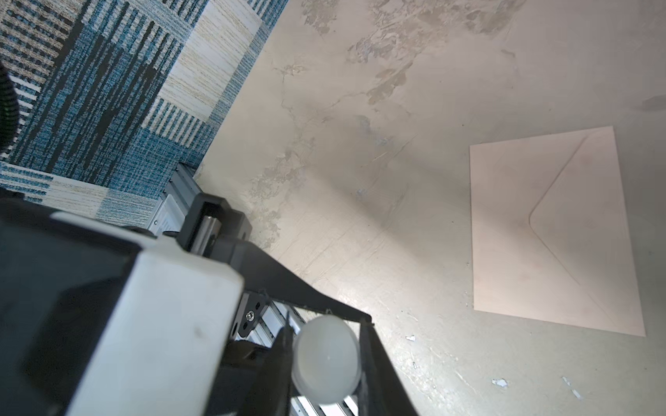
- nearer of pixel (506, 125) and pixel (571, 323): Pixel (571, 323).
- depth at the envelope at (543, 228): 25 centimeters.
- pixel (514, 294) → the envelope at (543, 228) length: 6 centimeters.
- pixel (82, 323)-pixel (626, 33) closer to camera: Pixel (82, 323).
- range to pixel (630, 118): 23 centimeters.
